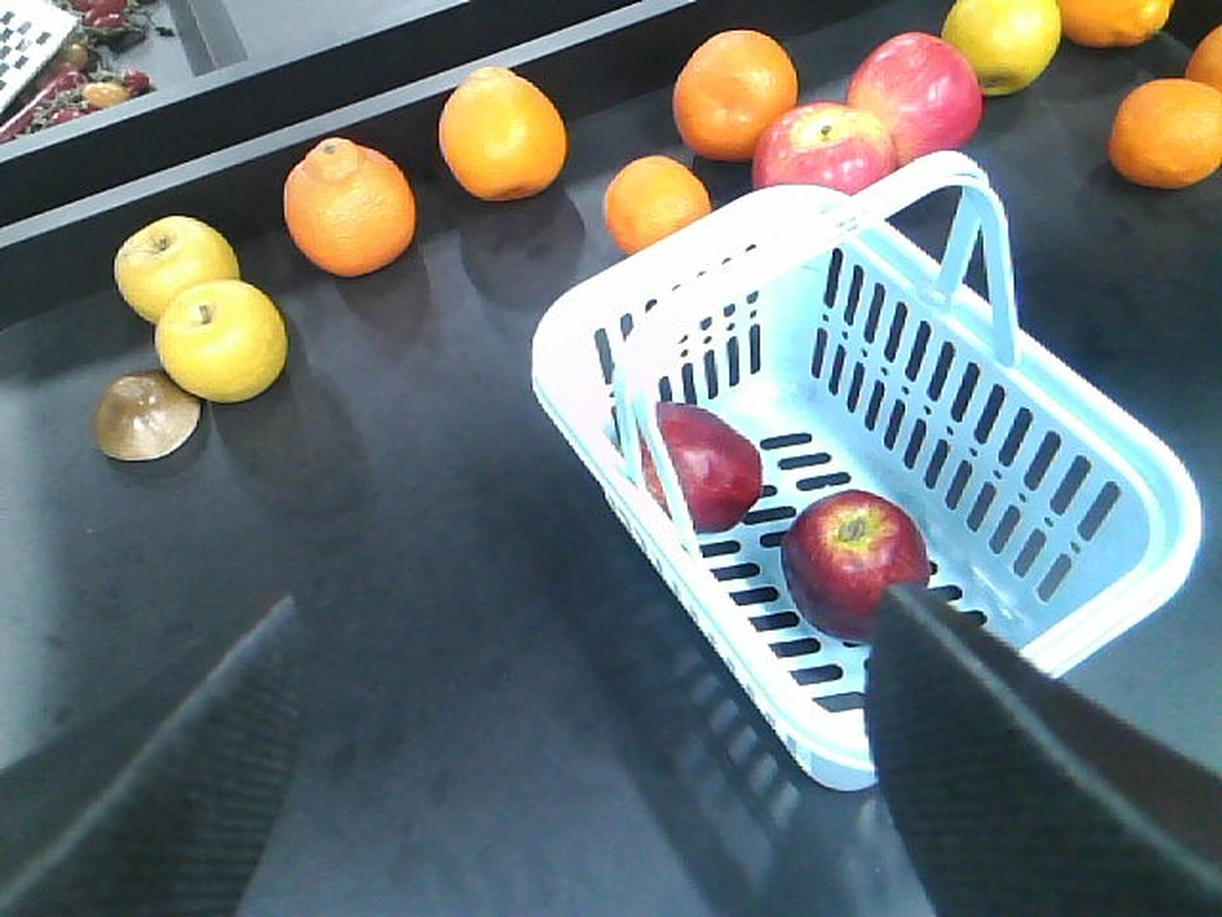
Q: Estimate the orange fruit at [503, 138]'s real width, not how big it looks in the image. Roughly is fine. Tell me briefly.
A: Around 0.09 metres across.
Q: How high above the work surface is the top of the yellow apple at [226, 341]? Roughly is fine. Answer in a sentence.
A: Its top is 0.07 metres up.
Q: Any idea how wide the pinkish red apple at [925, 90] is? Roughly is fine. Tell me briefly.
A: Close to 0.09 metres.
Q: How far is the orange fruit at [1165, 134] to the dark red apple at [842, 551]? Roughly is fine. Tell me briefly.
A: Around 0.39 metres.
